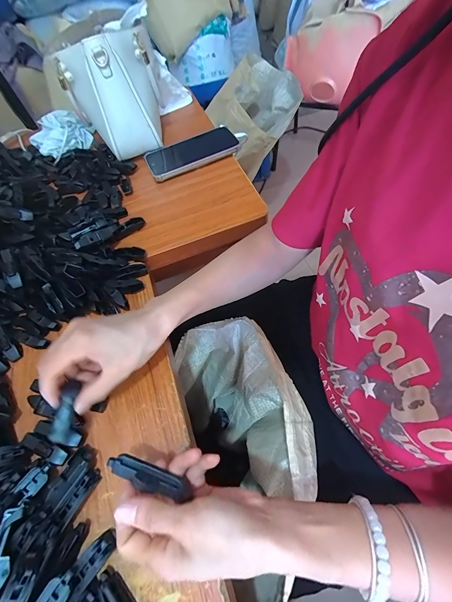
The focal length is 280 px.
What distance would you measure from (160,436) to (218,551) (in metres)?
0.12

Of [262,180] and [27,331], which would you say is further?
[262,180]

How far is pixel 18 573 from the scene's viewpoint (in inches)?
8.13

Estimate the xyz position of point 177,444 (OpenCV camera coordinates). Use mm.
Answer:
(-49, 144, 281)

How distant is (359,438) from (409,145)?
0.27 m

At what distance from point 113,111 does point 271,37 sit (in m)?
2.21

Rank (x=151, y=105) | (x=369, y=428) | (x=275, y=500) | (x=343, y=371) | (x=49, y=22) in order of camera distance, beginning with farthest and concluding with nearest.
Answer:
(x=49, y=22), (x=151, y=105), (x=343, y=371), (x=369, y=428), (x=275, y=500)

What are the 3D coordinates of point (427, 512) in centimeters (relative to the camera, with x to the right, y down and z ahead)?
(16.0, 16.8, 22.2)

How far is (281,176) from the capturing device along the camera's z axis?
1.31 metres

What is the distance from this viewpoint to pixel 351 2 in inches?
52.85

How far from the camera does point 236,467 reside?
55.7cm

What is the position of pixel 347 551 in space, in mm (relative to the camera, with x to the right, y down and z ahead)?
(83, 171, 191)

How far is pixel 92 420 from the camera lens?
0.989ft

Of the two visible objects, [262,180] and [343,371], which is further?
[262,180]

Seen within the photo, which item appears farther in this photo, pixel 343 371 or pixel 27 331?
pixel 27 331

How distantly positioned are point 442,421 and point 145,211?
1.481ft

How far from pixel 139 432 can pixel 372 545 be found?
0.22m

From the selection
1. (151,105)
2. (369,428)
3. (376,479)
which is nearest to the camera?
(369,428)

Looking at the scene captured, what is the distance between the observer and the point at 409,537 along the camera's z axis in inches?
8.22

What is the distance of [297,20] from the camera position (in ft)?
5.20

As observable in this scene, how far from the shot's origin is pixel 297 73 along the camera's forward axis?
39.43 inches

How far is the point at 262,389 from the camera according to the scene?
15.20 inches

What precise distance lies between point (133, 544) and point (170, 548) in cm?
3.3
